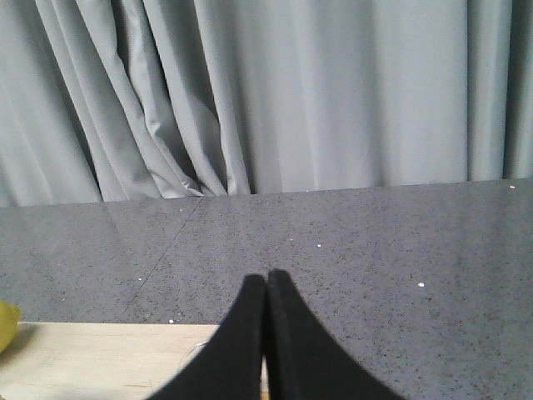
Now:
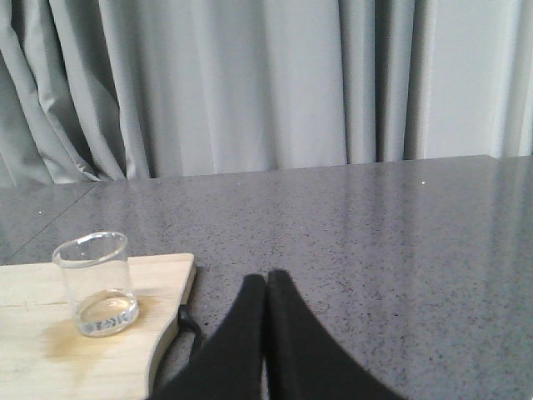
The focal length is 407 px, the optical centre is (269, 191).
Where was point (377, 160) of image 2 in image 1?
[505, 176]
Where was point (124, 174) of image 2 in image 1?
[225, 190]
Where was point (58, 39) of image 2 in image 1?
[161, 63]
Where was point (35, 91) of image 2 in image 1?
[142, 116]
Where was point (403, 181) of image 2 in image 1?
out of view
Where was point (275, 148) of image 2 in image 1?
[381, 163]
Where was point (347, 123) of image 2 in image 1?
[469, 135]
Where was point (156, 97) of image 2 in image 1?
[255, 112]
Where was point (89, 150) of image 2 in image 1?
[193, 168]
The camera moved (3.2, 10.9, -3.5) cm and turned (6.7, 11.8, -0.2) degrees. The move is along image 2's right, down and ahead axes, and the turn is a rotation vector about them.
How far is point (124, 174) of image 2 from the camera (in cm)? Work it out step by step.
In image 1: (225, 190)
Lens distortion: small
Without the rotation = (225, 190) rotated by (-6.7, -11.8, 0.2) degrees = (136, 239)
Disparity in y = 239 − 174 = 65 px
Pixels from centre = 239 − 191 = 48 px
Depth = (focal length × move down − pixels from centre × move ahead) ÷ disparity = (407 × 10.9 − 48 × (-3.5)) ÷ 65 = (4436.3 − (-168)) ÷ 65 = 4604.3 ÷ 65 = 70.8 cm
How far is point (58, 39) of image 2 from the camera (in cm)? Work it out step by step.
In image 1: (161, 63)
Lens distortion: small
Without the rotation = (161, 63) rotated by (-6.7, -11.8, 0.2) degrees = (70, 105)
Disparity in y = 105 − 39 = 66 px
Pixels from centre = 105 − 191 = -86 px
Depth = (focal length × move down − pixels from centre × move ahead) ÷ disparity = (407 × 10.9 − (-86) × (-3.5)) ÷ 66 = (4436.3 − 301) ÷ 66 = 4135.3 ÷ 66 = 62.7 cm
